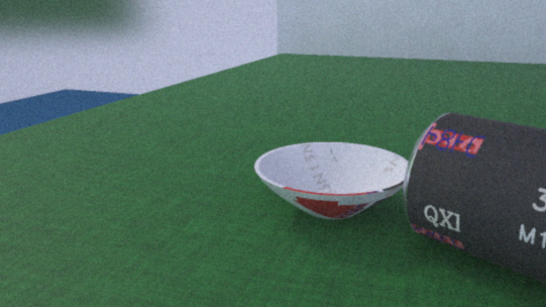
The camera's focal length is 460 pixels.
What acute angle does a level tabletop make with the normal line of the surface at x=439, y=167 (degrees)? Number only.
27
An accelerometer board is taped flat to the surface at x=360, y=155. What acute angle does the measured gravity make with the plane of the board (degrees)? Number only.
40
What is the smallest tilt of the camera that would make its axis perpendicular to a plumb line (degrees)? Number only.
18
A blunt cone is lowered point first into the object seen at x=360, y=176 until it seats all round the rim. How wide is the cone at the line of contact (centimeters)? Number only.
9.9
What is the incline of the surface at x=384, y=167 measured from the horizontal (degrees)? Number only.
46
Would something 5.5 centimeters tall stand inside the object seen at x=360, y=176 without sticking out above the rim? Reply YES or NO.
NO
